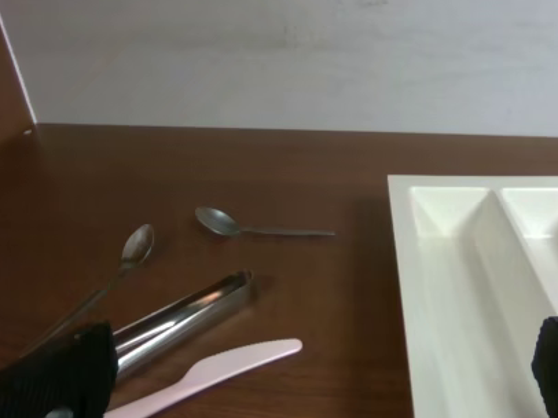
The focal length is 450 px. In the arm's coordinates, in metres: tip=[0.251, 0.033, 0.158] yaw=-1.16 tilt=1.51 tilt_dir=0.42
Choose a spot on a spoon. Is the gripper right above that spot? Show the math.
Spoon: pixel (212, 217)
Where the gripper would land: below the picture
Error right in the picture ≈ -0.114 m
Error up in the picture ≈ 0.285 m
Picture right, in the arm's axes = (cos(yaw), sin(yaw)) = (cos(-1.16), sin(-1.16)) = (0.399, -0.917)
Picture up, in the arm's axes = (-sin(yaw), cos(yaw)) = (0.917, 0.399)
Move = error right × picture right + error up × picture up = -0.114 × (0.399, -0.917) + 0.285 × (0.917, 0.399) = (0.216, 0.218) m
Target = tip + move = (0.251, 0.033) + (0.216, 0.218) = (0.467, 0.251) m
Distance to move = √(0.216² + 0.218²) = 0.307 m
Lined up (within 0.02 m)? 0.307 ≥ 0.02, so no
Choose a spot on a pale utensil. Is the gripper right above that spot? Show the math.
Pale utensil: pixel (239, 359)
Where the gripper would land: below the picture
Error right in the picture ≈ -0.062 m
Error up in the picture ≈ 0.134 m
Picture right, in the arm's axes = (cos(yaw), sin(yaw)) = (cos(-1.16), sin(-1.16)) = (0.399, -0.917)
Picture up, in the arm's axes = (-sin(yaw), cos(yaw)) = (0.917, 0.399)
Move = error right × picture right + error up × picture up = -0.062 × (0.399, -0.917) + 0.134 × (0.917, 0.399) = (0.098, 0.110) m
Target = tip + move = (0.251, 0.033) + (0.098, 0.110) = (0.349, 0.143) m
Distance to move = √(0.098² + 0.110²) = 0.147 m
Lined up (within 0.02 m)? 0.147 ≥ 0.02, so no
